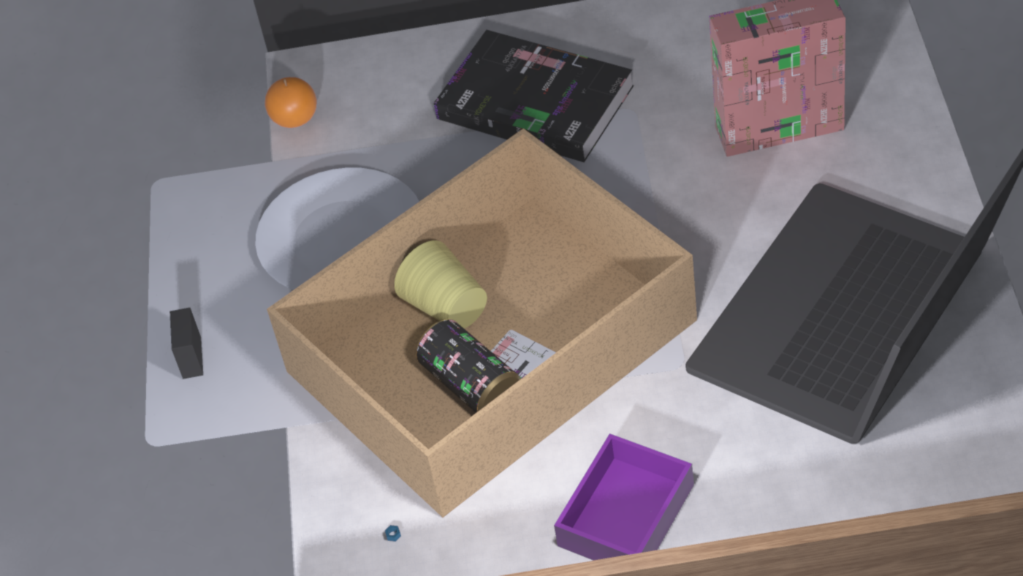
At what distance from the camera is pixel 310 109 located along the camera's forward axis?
9.037 ft

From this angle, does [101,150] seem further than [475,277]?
Yes

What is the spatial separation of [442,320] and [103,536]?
1267mm

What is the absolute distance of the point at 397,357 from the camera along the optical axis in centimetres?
250.3

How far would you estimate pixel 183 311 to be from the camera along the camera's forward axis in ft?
8.248

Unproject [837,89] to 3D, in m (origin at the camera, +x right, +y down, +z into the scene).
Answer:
(0.410, -0.250, 2.607)

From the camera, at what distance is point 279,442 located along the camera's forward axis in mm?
3580

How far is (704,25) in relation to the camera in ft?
9.256

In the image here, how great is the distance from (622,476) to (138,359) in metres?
1.600

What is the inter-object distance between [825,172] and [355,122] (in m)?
0.630

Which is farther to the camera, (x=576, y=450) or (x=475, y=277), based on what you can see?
(x=475, y=277)

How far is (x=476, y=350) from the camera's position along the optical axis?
7.920 ft

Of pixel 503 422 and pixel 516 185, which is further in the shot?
pixel 516 185

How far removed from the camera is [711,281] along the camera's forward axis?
8.298 feet

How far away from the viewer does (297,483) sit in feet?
7.887

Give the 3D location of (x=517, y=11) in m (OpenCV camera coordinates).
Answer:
(0.009, -0.401, 3.005)

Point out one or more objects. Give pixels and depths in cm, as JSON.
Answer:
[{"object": "cup", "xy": [440, 284], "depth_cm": 247.2}, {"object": "tray", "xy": [624, 501], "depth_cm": 233.2}]

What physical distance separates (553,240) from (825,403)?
0.423 m
